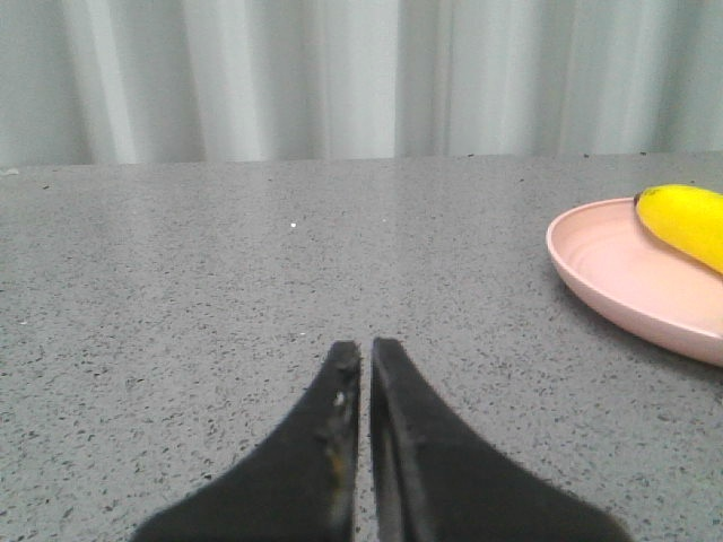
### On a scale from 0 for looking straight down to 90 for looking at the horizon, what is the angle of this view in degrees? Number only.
65

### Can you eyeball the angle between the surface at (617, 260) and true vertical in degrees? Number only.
85

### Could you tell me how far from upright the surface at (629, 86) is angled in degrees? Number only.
4

